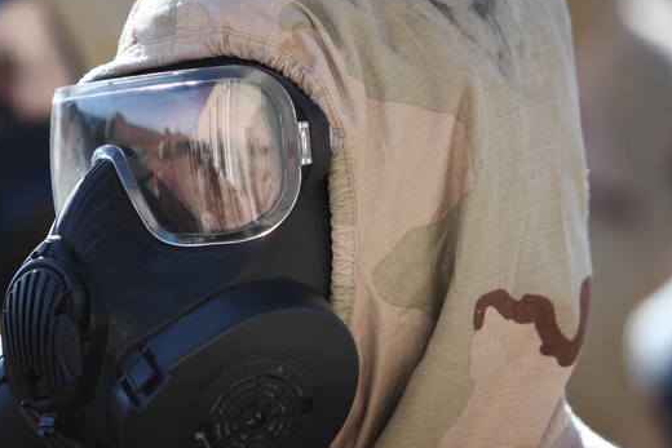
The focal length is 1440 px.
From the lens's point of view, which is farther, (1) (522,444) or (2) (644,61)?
(2) (644,61)

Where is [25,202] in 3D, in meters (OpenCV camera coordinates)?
(-0.62, -0.04, 2.83)

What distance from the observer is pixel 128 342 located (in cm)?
166

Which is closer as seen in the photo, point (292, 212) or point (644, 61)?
point (292, 212)

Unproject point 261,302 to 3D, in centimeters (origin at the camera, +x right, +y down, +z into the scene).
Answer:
(-8, 9, 164)

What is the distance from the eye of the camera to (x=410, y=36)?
174 centimetres

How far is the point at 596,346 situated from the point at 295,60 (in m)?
2.33

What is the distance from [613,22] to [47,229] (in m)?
2.12

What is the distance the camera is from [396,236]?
1.73 metres

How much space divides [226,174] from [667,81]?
2730 millimetres

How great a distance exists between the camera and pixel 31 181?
9.37 feet

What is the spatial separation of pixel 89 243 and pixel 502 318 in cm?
51

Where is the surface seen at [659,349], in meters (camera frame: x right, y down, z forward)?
(0.71, 0.28, 3.20)

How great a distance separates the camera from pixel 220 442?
165 centimetres

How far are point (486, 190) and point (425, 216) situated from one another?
8 centimetres

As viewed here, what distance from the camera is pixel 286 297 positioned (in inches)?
65.0

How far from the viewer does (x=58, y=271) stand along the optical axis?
1708 mm

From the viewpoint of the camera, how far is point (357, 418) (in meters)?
1.82

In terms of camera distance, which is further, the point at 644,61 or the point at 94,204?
the point at 644,61

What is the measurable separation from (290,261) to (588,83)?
8.47 ft

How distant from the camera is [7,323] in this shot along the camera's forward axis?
5.73ft
